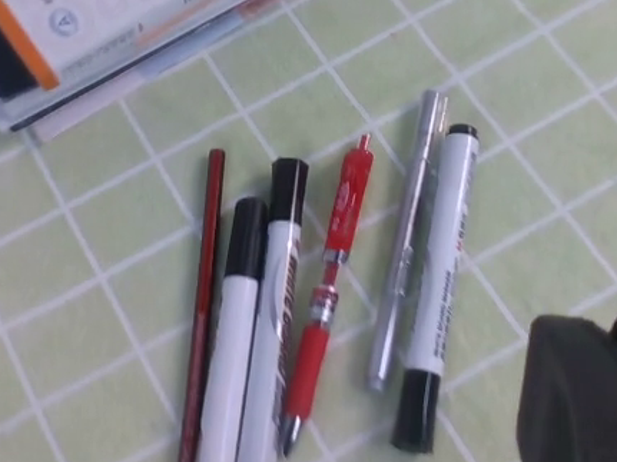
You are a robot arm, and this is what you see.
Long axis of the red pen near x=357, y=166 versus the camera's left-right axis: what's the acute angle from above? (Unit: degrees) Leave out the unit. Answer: 76
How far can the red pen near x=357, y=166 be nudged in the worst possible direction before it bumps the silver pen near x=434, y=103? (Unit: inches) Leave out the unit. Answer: 0.6
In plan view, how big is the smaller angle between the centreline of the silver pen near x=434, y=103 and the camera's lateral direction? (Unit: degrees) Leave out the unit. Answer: 77
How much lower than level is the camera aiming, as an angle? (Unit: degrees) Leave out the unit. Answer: 70
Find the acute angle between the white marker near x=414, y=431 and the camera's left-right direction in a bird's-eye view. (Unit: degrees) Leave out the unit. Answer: 78
